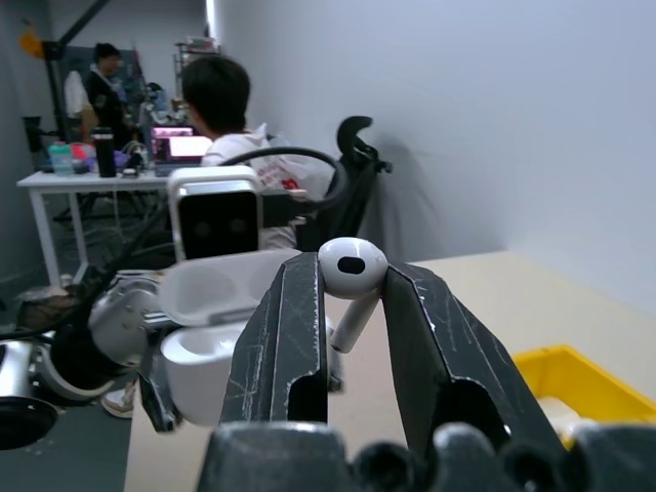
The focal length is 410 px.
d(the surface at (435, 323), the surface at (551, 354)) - 17.1 in
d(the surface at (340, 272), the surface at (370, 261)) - 0.3 in
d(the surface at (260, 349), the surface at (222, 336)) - 3.7 in
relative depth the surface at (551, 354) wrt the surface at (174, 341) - 11.0 in
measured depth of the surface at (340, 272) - 3.7 in
